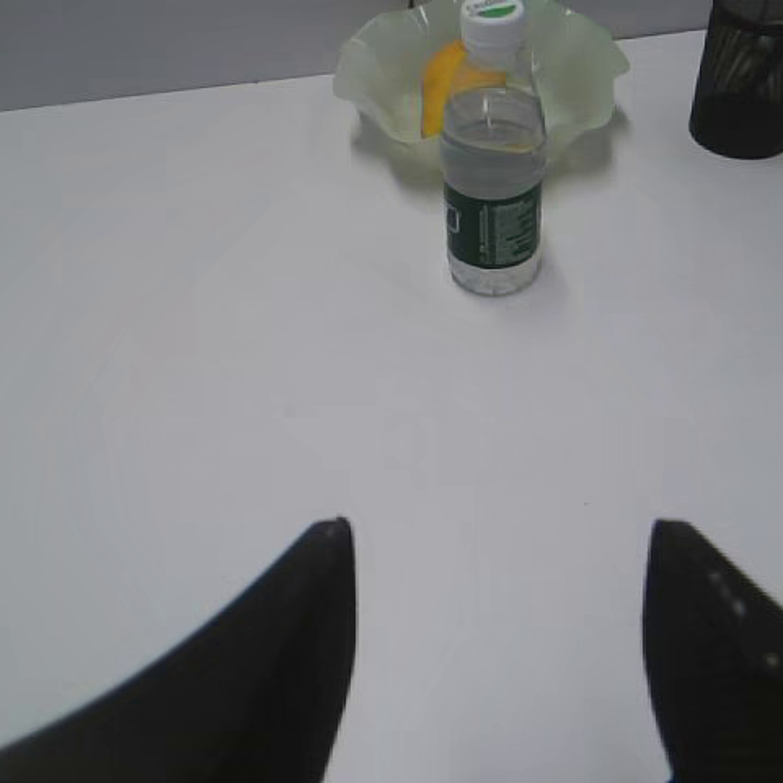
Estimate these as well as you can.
Query: How far is the bottle from the end effector fingertips (cm)? Tell me briefly.
Result: Distance from the claw tips to the bottle is estimated at 33.8 centimeters.
